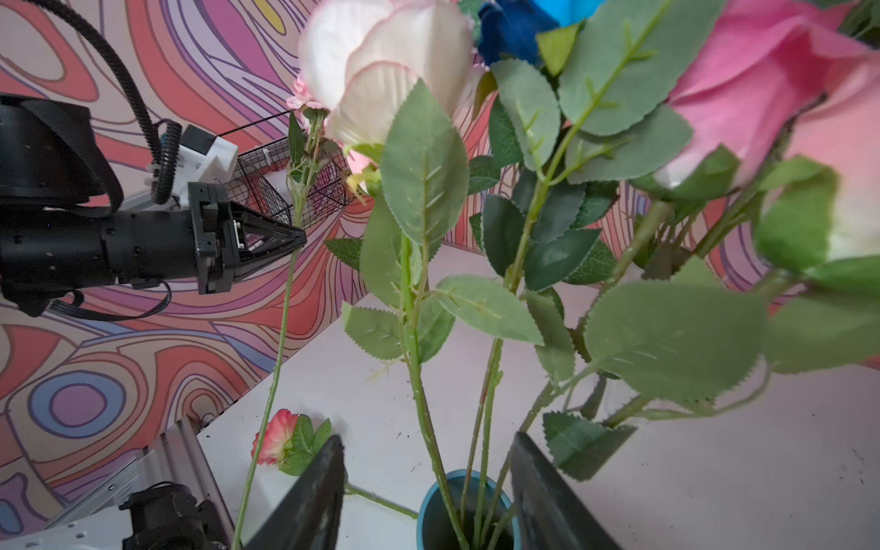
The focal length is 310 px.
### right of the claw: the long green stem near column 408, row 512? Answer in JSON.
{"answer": false}

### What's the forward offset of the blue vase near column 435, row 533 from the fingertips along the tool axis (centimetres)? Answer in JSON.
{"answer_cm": 6}

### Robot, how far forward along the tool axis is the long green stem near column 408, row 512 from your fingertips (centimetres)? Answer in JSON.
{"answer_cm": 17}

